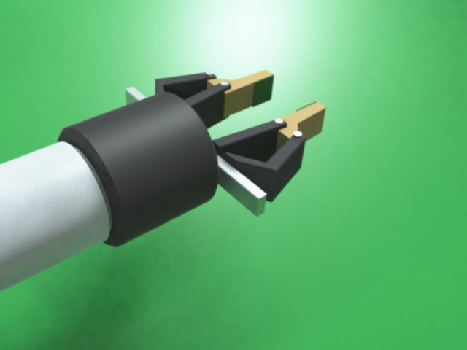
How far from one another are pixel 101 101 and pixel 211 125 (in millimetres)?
121

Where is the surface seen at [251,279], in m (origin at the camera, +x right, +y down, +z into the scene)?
(0.012, 0.072, 0.417)

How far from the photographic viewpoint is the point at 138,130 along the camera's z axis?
0.29m

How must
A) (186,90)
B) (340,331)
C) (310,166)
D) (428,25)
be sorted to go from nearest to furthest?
(186,90) → (340,331) → (310,166) → (428,25)

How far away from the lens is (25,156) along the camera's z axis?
28.4 centimetres

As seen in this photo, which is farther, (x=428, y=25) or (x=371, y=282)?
(x=428, y=25)

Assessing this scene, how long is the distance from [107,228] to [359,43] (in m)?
0.33

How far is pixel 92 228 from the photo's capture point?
0.926ft

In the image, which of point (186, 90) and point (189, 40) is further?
point (189, 40)

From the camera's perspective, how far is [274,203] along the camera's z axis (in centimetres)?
44.5

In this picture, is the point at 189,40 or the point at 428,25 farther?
the point at 428,25

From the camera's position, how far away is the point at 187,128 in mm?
303

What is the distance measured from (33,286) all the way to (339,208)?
0.734 feet

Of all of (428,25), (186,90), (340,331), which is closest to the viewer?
(186,90)

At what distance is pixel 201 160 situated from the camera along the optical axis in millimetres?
305

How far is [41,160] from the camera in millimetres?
279

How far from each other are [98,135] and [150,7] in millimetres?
246

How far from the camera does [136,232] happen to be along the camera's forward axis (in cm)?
29.8

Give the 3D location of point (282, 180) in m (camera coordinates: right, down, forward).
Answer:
(0.026, 0.003, 0.323)

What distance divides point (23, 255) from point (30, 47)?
247mm

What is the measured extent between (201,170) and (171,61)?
199 millimetres

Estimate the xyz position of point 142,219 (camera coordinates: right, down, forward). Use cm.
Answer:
(-4.4, 2.1, 29.3)

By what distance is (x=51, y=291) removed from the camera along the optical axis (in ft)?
1.27
